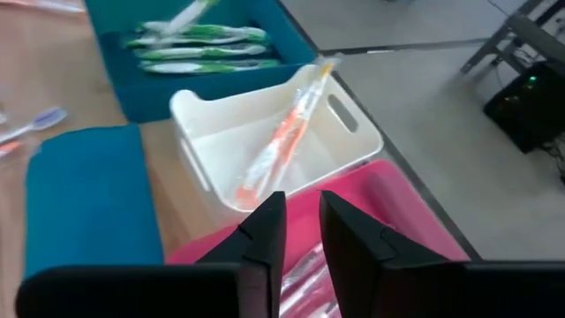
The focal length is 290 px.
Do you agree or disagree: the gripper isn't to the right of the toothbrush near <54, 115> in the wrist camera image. Disagree.
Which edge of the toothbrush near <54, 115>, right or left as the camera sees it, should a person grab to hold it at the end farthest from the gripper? Left.
